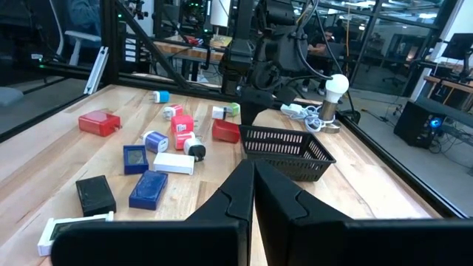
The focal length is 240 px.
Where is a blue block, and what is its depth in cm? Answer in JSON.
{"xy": [145, 195], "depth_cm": 30.5}
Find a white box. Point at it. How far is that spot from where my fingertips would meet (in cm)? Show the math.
Where the fingertips would meet: at (259, 174), depth ≈ 10.9 cm
White box: at (170, 162), depth ≈ 38.0 cm
Ahead = object depth - fingertip depth = 38.0 - 10.9 = 27.1 cm
Right of the fingertips ≈ -11.4 cm
Down from the fingertips ≈ 2.8 cm
Straight-line distance = √(ahead² + right² + down²) = √(27.1² + (-11.4)² + 2.8²) = 29.5 cm
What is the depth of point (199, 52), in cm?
168.6
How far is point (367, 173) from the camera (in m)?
0.492
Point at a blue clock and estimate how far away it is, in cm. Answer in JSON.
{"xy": [135, 161], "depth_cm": 37.3}
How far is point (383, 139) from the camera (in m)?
3.162
